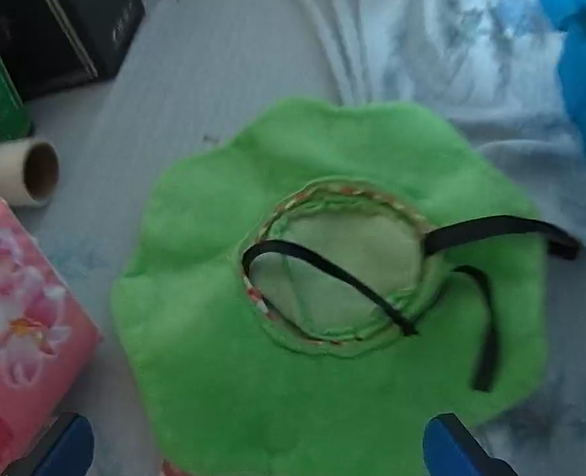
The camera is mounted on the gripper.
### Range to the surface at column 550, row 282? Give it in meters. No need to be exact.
About 0.19 meters.

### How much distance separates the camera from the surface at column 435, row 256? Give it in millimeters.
Maybe 168 millimeters.

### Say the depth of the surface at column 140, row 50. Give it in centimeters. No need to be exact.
Roughly 31 centimeters from the viewpoint.

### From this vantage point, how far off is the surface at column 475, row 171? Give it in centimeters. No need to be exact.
I'd estimate 18 centimeters.

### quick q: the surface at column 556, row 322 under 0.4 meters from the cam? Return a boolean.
true

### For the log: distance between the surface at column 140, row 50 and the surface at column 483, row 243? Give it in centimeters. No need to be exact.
Approximately 31 centimeters.

